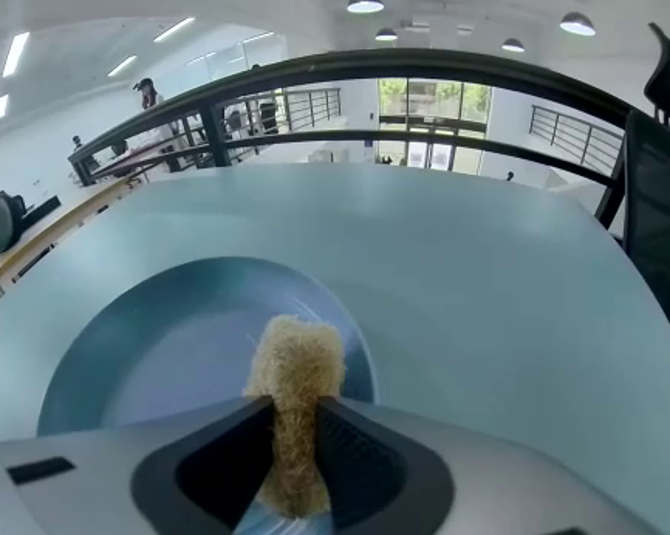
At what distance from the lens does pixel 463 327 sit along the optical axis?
18.6cm

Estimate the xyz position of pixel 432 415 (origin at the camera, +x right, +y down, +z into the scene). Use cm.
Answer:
(6.6, 9.4, 13.2)

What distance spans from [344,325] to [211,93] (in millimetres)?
921

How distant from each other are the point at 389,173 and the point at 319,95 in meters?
6.43

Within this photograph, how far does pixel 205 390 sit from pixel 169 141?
2743 millimetres

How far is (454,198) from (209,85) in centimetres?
86.5

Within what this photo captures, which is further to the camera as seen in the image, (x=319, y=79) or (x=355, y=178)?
(x=319, y=79)

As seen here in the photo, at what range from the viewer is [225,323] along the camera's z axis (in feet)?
0.62

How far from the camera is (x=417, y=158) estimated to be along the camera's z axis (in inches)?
293.43

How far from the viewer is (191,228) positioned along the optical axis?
0.33 m

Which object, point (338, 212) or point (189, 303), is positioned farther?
point (338, 212)

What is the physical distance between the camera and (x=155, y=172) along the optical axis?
2.63m

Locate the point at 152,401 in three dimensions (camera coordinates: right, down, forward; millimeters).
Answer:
(-141, 108, 131)

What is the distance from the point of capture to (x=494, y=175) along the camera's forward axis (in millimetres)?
6469

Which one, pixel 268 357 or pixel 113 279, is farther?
pixel 113 279

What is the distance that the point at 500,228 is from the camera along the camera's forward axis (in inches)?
12.21

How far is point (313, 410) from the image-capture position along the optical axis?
9.3 cm
